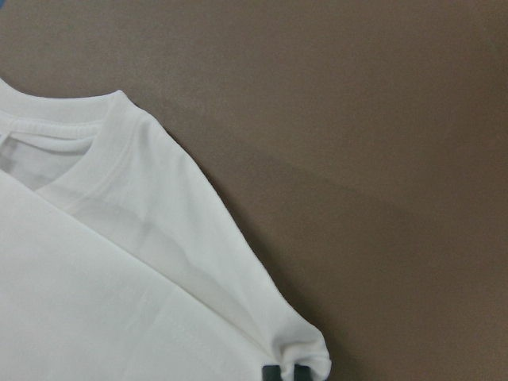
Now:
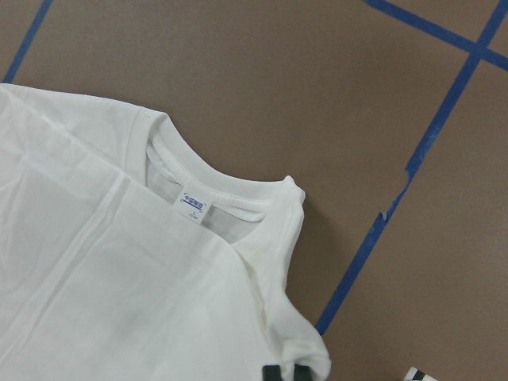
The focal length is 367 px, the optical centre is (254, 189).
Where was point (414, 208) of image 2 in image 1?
out of view
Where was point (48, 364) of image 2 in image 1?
out of view
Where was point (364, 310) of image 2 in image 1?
out of view
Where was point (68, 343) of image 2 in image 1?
out of view
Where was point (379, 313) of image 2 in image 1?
out of view
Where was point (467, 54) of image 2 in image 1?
out of view
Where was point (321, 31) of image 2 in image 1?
[393, 20]
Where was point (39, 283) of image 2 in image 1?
out of view
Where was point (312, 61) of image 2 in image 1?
[383, 65]
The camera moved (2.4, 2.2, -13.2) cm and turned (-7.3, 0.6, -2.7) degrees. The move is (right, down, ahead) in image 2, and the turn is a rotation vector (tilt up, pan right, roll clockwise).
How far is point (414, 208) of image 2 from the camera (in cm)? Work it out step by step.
In image 1: out of view, so can't triangulate
Depth by eye ≈ 31.2 cm
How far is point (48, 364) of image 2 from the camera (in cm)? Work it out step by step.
In image 1: out of view, so can't triangulate
Depth by eye ≈ 35.7 cm
